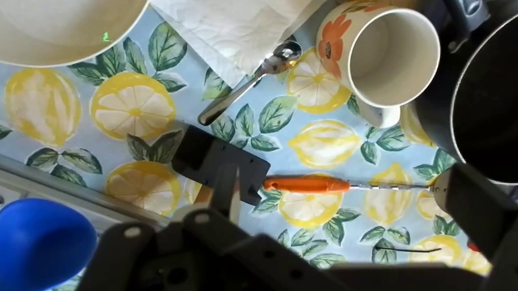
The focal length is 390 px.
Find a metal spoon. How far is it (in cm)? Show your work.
Location: (285, 54)
Edge pixels: (204, 125), (298, 44)
Apparent size = √((298 − 204)² + (125 − 44)²) = 124 px
Actual size ≈ 13.1 cm
Depth = focal length × actual size / apparent size = 390 × 13.1 / 124 = 41.2 cm
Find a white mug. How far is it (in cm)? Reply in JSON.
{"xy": [378, 39], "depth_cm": 40.2}
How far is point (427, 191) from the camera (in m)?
0.503
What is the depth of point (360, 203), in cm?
49.2
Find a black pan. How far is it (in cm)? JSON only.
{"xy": [512, 105], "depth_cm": 46.9}
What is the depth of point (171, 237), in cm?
11.3
